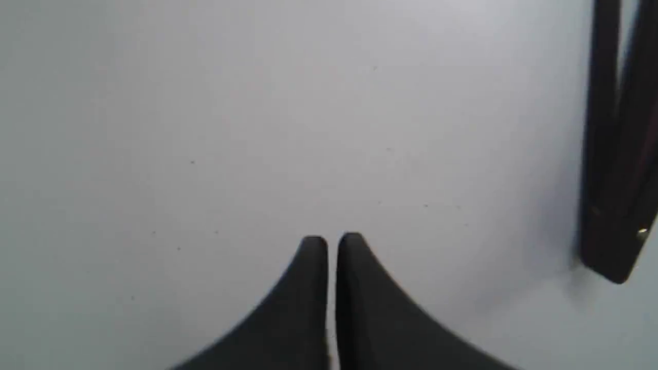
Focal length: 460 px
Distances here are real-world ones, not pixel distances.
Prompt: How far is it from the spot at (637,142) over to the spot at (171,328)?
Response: Close to 242 millimetres.

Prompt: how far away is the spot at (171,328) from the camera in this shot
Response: It's about 233 millimetres away.

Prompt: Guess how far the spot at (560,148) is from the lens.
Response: The depth is 223 millimetres.

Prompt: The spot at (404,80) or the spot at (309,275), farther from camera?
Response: My answer is the spot at (404,80).

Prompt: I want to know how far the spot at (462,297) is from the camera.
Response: That's 234 millimetres.

